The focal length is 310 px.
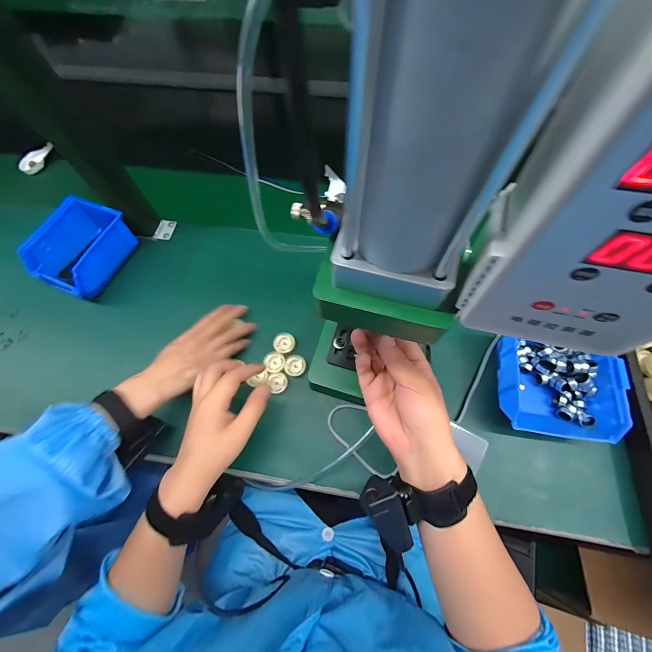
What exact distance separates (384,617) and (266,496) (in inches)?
10.92

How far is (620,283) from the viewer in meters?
0.131

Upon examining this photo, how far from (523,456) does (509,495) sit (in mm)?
52

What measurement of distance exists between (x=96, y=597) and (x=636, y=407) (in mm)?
650

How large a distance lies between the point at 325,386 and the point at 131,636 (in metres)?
0.309

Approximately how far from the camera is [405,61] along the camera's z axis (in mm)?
94

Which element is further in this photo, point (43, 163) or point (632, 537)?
point (43, 163)

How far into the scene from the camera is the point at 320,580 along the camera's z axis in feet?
1.278

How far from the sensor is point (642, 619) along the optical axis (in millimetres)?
422

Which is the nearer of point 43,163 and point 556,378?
point 556,378

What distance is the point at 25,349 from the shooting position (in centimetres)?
50.1

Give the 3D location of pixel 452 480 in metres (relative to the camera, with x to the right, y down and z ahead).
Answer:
(0.115, 0.141, 0.285)

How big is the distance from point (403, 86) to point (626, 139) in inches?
2.48

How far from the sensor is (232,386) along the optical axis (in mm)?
351

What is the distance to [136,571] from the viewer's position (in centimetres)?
33.4

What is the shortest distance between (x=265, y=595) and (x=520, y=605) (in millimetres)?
277

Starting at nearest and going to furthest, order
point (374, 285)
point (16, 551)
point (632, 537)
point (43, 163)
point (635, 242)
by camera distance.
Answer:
1. point (635, 242)
2. point (374, 285)
3. point (16, 551)
4. point (632, 537)
5. point (43, 163)

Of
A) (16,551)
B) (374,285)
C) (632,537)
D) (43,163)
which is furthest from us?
(43,163)

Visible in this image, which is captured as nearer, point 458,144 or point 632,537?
point 458,144

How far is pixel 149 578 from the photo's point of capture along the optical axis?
0.339m

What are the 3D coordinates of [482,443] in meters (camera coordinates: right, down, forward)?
(0.193, 0.144, 0.387)

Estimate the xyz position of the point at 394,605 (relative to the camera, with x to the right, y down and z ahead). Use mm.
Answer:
(80, 324, 363)

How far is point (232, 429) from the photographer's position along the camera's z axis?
1.119 feet
